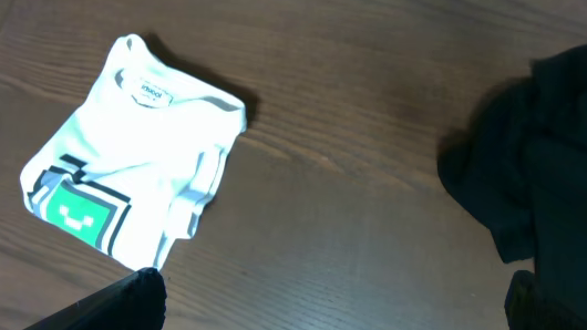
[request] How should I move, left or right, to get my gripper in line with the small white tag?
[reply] left
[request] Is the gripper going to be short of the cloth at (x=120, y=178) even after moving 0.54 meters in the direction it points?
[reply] No
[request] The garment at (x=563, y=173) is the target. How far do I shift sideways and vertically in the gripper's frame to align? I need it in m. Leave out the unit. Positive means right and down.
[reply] [+0.218, +0.085]
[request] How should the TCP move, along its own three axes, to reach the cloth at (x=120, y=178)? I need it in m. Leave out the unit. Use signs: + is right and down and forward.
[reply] [-0.215, +0.105, +0.249]
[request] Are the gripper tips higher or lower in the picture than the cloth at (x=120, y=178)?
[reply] Lower
